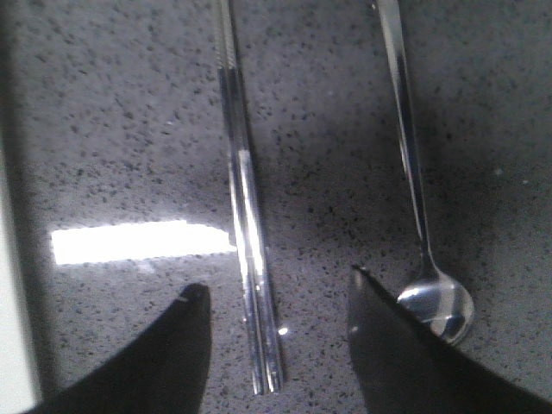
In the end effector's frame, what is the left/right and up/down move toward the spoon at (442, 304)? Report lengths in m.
Right: 0.073 m, down: 0.043 m
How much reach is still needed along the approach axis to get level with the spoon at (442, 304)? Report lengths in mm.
68 mm
